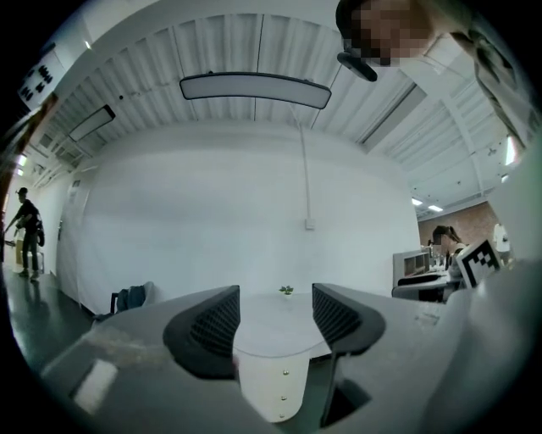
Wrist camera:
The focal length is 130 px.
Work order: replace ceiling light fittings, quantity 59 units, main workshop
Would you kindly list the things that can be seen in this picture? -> In view are gripper jaws, a small green plant, a white table-like surface, a white wall, ceiling lights, a black-and-white patterned marker and a few people.
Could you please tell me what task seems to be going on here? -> Possibly reaching toward a small plant
depth check: the small plant at (287, 292) vs point (274, 247), which is farther -> point (274, 247)
how far away is point (170, 150) from the camera in this shot
A rough figure will do. -> 1049 millimetres
Estimate the camera's range to point (262, 286). A rough figure will do. -> 900 millimetres
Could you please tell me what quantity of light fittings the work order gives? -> 59 units
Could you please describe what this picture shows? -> A wide-angle view from behind a pair of dark gripper jaws shows a small green plant on a white surface in front of a plain white wall, with people at the sides of a large room.
